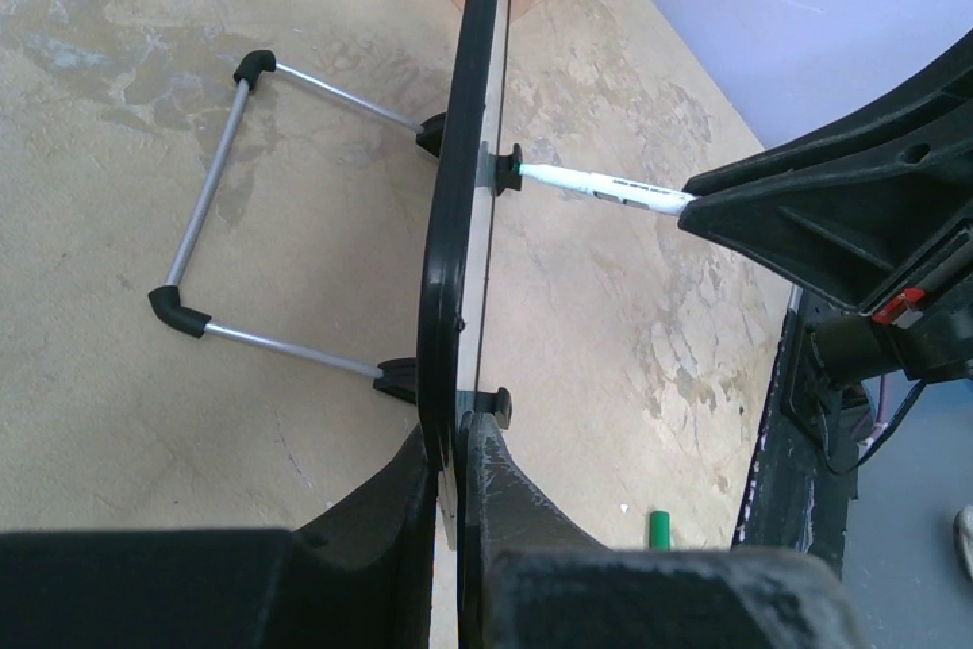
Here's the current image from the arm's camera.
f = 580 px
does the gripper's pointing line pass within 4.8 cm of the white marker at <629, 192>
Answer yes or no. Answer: no
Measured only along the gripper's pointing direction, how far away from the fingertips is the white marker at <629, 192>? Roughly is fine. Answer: 12 cm
